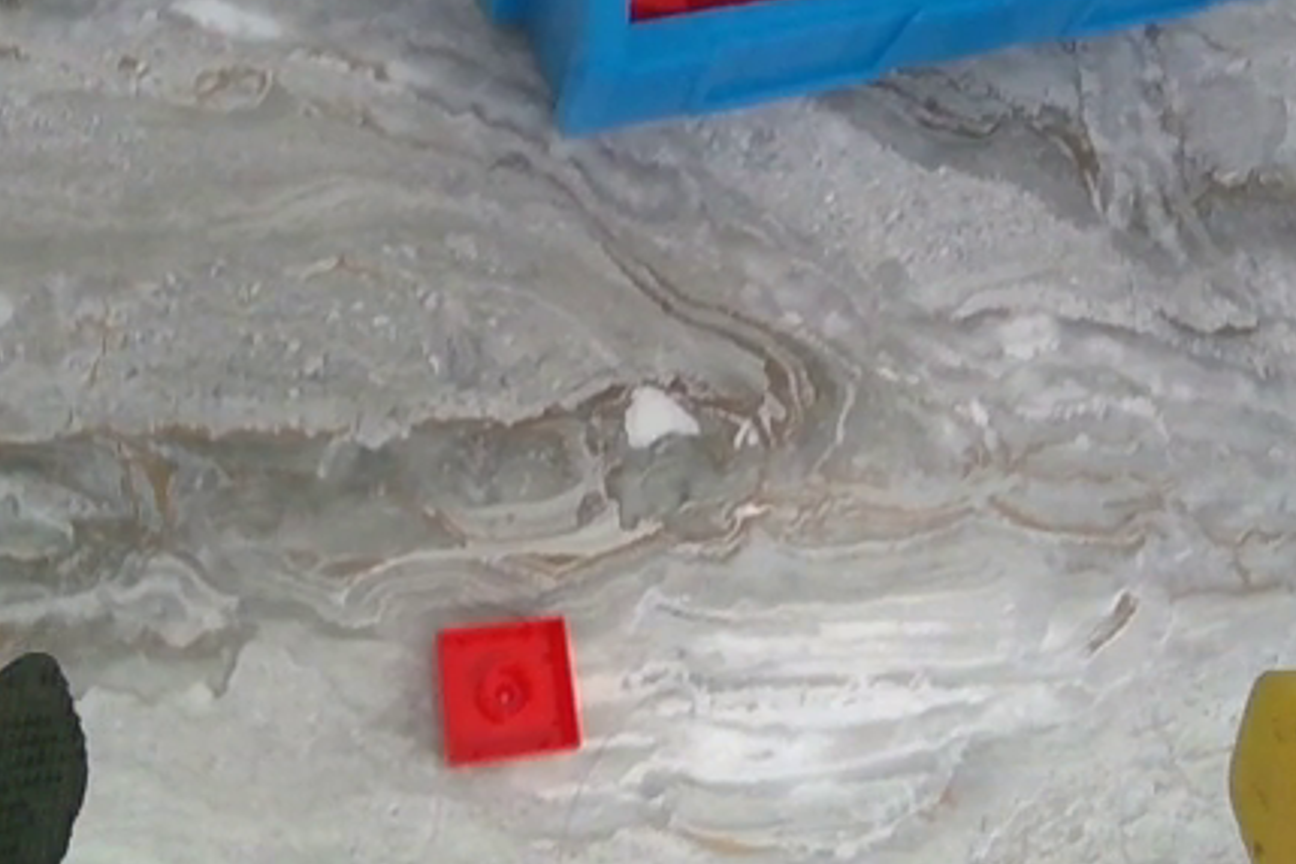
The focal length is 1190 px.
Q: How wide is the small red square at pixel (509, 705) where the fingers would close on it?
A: 1.2 in or so.
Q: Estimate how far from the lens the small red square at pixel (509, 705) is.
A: Looks like 11.3 in.
